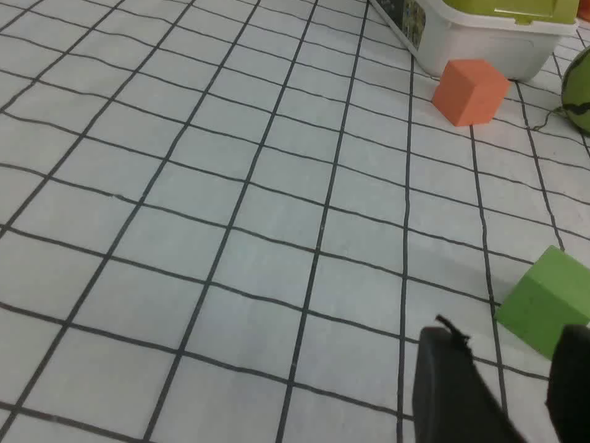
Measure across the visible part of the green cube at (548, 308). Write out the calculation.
True size ≈ 4.7 cm
Opposite edges: (524, 341), (581, 264)
Size in pixels = sqrt((581 - 524)^2 + (341 - 264)^2) = 96 px
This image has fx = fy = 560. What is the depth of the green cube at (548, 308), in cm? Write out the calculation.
Depth = focal length * true size / size in pixels = 560 * 4.7 / 96 = 27.4 cm
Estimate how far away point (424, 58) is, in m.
0.472
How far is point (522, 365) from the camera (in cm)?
26.8
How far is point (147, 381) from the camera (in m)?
0.220
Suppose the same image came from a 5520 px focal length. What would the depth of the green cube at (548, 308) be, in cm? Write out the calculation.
Depth = focal length * true size / size in pixels = 5520 * 4.7 / 96 = 270.2 cm
